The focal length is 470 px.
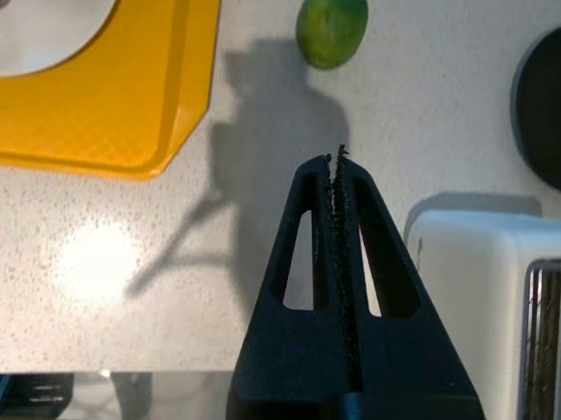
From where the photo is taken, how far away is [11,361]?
1.240ft

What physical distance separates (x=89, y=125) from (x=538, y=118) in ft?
1.468

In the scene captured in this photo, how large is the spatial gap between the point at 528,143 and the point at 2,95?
500 mm

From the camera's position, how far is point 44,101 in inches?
14.80

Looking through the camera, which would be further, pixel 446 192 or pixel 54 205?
pixel 446 192

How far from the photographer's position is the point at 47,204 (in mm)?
383

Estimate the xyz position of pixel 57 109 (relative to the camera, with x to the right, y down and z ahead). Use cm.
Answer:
(-18.2, -8.2, 37.8)

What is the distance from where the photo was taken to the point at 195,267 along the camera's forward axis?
409 millimetres

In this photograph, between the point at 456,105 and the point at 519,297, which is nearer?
the point at 519,297

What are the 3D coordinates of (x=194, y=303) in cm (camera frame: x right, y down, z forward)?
(-7.5, 8.1, 41.0)

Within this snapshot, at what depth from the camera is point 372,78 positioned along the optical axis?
1.475 ft

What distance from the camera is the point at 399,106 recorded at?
45.7 cm

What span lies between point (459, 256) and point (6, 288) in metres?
0.363

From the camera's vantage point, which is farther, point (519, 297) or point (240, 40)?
point (240, 40)

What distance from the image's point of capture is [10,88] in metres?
0.372

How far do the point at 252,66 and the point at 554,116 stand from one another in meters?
0.332

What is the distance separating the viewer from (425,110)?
0.464m

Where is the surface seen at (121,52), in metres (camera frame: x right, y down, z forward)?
(-0.135, -0.134, 0.391)

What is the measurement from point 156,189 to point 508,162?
35.9 centimetres

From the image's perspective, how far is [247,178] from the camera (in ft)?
1.383

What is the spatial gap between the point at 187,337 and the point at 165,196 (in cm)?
12.5
